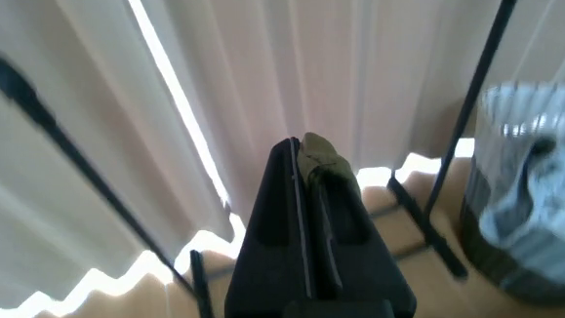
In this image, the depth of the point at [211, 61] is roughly 64 centimeters.
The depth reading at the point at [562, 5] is 85 centimeters.
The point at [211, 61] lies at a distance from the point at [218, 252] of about 69 centimeters.
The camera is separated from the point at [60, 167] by 69 centimeters.
